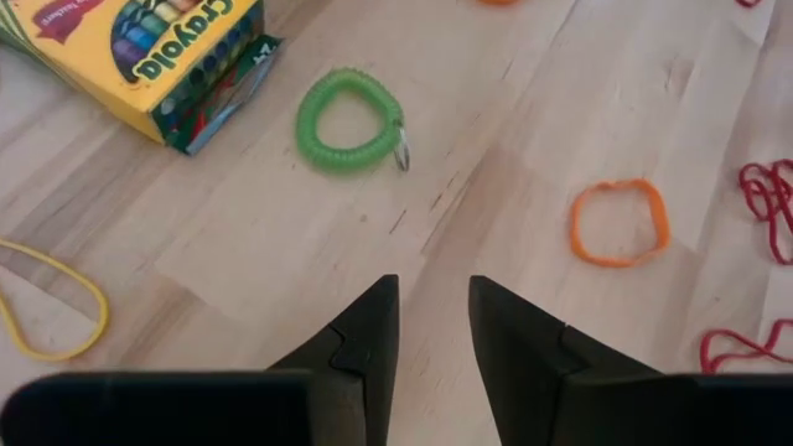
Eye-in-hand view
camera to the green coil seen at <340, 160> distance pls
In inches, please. about 7.1 inches
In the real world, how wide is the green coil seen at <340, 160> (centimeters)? about 4.9 centimeters
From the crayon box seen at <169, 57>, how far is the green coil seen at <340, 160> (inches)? about 3.0 inches
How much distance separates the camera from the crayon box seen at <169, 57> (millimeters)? about 151 millimeters
